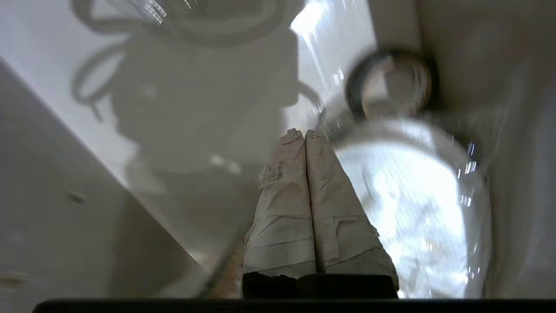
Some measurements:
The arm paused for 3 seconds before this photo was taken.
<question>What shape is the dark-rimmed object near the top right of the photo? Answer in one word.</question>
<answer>Ring</answer>
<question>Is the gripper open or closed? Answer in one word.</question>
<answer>Closed</answer>
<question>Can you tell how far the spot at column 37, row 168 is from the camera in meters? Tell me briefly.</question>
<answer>It's about 0.176 metres away.</answer>
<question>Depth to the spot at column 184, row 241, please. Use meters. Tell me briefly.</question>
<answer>The spot at column 184, row 241 sits about 0.259 metres away.</answer>
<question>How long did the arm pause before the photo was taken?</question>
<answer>The arm paused for 3 seconds.</answer>
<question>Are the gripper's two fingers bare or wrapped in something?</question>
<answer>Wrapped in pale tape</answer>
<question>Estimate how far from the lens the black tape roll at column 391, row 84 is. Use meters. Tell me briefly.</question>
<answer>Approximately 0.196 metres.</answer>
